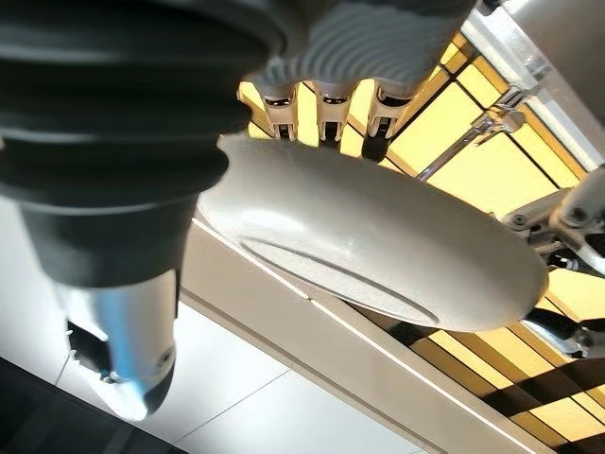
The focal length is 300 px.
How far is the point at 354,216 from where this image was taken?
9.1 centimetres

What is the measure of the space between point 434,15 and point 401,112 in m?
0.069

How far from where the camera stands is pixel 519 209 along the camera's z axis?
0.180m

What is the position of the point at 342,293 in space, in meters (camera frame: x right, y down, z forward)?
(0.033, 0.032, 0.182)

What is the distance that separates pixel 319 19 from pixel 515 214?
179 mm

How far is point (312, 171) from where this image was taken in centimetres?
9.4

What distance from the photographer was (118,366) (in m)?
0.075

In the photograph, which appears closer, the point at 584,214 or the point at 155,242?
the point at 155,242

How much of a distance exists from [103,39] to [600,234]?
0.688 ft

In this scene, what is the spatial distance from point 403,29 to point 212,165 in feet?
0.169

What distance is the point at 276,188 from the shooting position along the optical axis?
0.098 metres

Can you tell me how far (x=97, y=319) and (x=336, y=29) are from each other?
3.19 inches

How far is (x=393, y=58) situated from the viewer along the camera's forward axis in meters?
0.075

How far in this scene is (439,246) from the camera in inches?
3.64

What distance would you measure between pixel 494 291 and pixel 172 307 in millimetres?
100

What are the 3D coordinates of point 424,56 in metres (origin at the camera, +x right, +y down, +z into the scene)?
(0.035, -0.047, 0.076)

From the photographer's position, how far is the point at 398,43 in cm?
7.0

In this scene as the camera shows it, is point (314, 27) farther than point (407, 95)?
No

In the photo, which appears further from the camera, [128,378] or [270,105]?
[270,105]

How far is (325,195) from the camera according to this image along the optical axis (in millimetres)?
93

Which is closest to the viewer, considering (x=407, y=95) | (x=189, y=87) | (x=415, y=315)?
(x=189, y=87)

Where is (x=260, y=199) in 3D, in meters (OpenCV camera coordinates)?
(-0.009, -0.014, 0.101)

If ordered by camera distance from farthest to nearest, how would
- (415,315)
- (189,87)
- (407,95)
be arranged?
(415,315) > (407,95) > (189,87)
